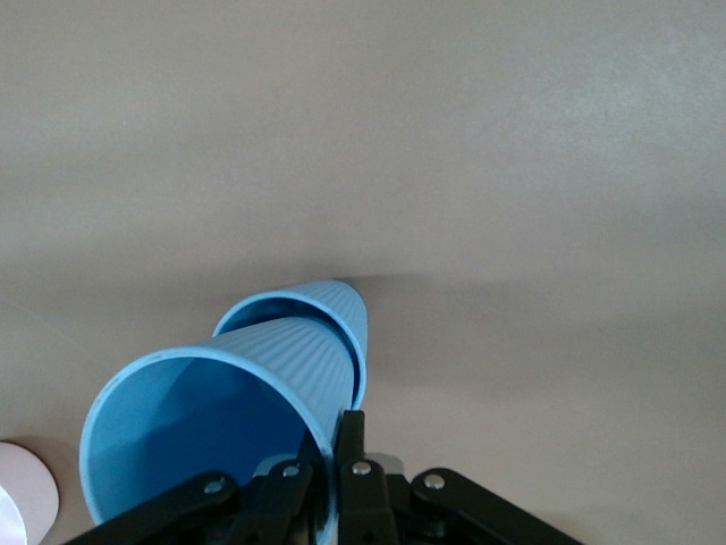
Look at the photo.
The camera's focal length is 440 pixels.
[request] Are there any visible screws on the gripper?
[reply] Yes, several silver ones.
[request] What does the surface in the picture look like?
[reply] It is a plain, smooth, greyish-beige surface.
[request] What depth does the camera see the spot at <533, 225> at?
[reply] 29.6 centimetres
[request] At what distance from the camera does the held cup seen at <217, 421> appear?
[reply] 19.7 centimetres
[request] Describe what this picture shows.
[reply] A black gripper grasps the rim of a blue cup that is nested partly inside another blue cup, with part of a pale pink object at the left edge.
